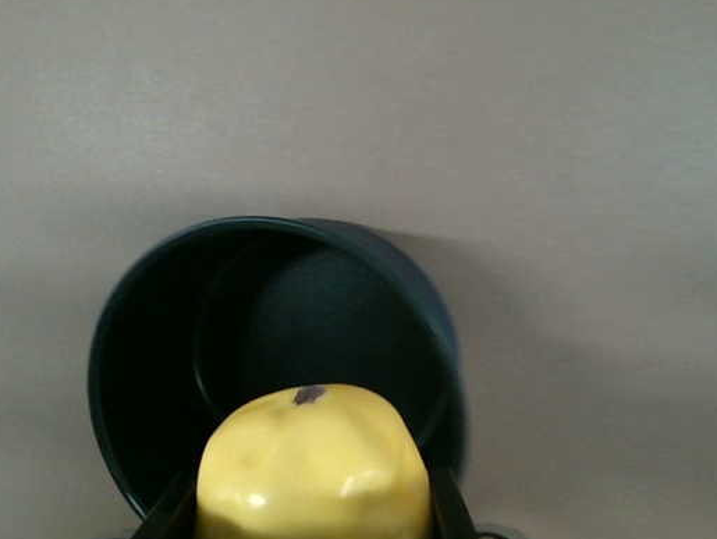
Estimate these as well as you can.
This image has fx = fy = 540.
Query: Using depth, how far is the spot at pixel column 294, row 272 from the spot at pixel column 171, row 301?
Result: About 65 mm
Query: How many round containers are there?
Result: One
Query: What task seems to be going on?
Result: Placing an object into a container
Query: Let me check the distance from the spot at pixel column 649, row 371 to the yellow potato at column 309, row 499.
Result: About 210 mm
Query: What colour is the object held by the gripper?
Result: Yellow
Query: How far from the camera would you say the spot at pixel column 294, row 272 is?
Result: About 291 mm
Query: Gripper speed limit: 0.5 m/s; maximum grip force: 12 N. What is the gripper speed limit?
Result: The gripper speed limit is 0.5 m/s.
